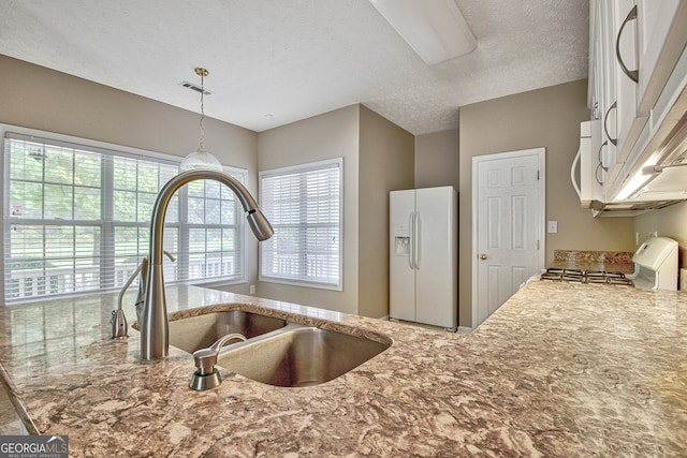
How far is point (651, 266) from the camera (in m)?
1.686
